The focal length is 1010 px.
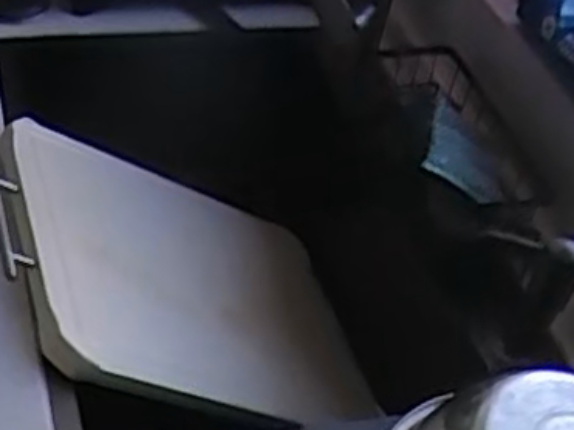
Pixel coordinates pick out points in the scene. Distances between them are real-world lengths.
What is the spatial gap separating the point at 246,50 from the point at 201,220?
12.29 inches

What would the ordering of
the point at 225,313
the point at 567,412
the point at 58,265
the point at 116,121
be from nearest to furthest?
the point at 567,412, the point at 58,265, the point at 225,313, the point at 116,121

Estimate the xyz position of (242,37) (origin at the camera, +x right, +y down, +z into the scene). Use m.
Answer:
(-0.057, -0.217, 1.262)

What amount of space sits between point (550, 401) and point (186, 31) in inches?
28.44

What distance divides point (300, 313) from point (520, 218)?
27.6 cm

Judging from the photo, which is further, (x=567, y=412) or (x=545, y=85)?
(x=545, y=85)

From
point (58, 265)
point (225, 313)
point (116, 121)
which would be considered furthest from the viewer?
point (116, 121)

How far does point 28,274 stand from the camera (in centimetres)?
83.4

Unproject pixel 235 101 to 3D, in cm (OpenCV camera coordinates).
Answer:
(-6.5, -14.2, 127.8)

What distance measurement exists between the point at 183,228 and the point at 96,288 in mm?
135

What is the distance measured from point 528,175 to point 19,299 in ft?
1.552

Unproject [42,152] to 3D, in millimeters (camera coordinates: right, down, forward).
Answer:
(-235, -61, 960)

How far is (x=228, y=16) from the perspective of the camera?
1.252m

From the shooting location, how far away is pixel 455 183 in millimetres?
900

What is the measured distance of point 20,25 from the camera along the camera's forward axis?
3.751ft

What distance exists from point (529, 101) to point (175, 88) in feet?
1.461

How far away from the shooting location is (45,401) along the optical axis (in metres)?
0.771

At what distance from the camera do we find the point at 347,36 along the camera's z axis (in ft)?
4.066

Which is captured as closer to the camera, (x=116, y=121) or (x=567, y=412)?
(x=567, y=412)

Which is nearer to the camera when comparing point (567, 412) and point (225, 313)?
point (567, 412)

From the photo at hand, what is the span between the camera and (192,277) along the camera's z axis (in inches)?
38.01

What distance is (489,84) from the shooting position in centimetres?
103.8

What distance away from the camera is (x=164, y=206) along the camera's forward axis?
1007mm
